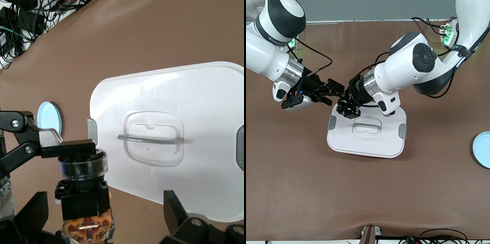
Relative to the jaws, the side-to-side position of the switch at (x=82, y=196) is 1.2 cm left.
